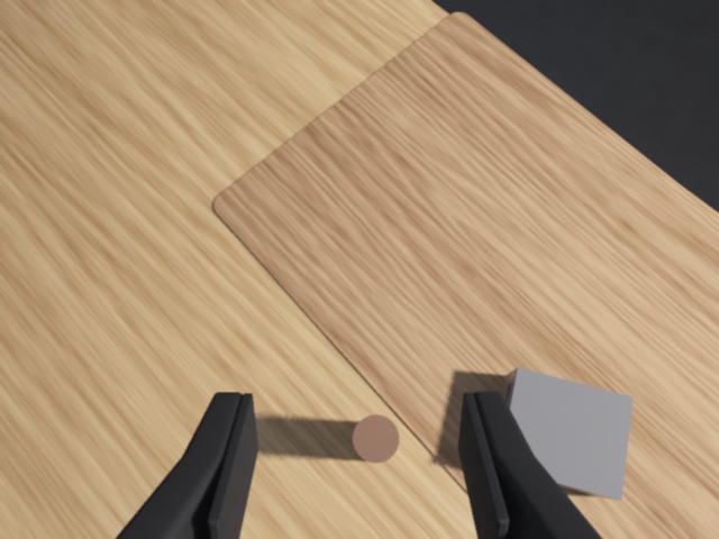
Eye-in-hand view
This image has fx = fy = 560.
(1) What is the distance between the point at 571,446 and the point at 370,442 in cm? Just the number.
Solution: 14
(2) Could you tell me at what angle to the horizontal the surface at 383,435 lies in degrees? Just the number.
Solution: 0
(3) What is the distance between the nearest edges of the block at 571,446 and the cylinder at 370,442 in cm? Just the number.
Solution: 7
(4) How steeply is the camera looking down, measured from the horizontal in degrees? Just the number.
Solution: 71
